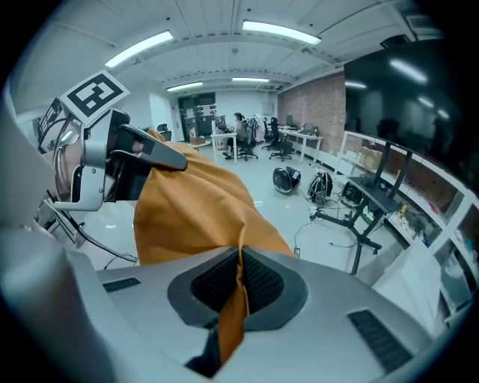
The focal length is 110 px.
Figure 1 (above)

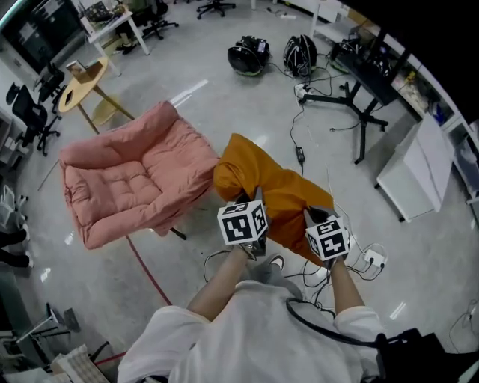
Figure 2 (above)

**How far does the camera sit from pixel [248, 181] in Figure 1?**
That's 6.6 ft.

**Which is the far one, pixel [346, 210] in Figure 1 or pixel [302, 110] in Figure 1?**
Pixel [302, 110] in Figure 1, by depth.

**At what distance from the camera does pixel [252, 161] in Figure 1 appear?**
About 9.6 ft from the camera.

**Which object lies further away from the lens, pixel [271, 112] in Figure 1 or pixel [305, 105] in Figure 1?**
Pixel [271, 112] in Figure 1 is farther.

